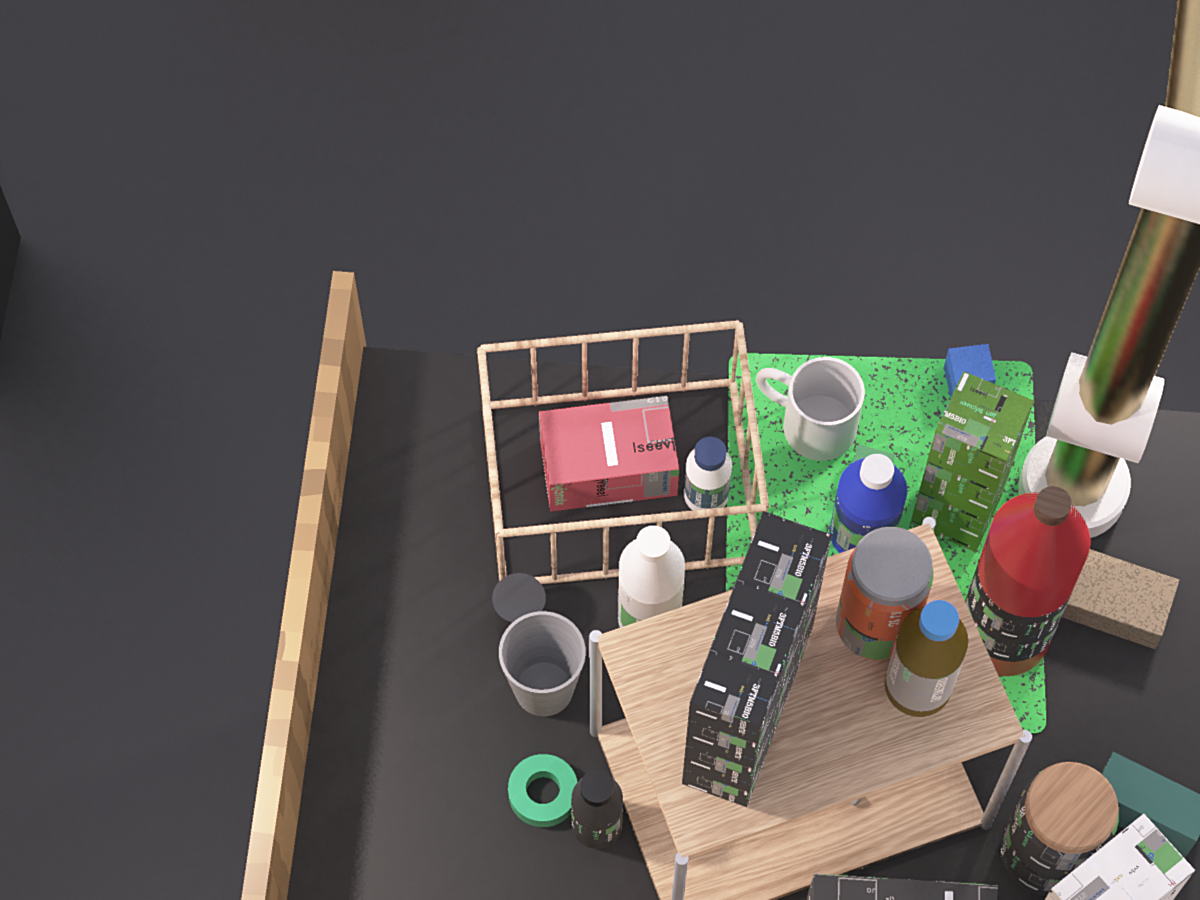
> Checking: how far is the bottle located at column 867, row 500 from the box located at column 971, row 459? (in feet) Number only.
0.4
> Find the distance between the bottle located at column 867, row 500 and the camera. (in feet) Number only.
8.1
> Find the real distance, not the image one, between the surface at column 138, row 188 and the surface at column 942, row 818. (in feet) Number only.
6.0
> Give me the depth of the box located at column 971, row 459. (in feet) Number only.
8.0
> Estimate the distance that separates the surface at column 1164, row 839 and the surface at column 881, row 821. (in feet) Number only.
0.9
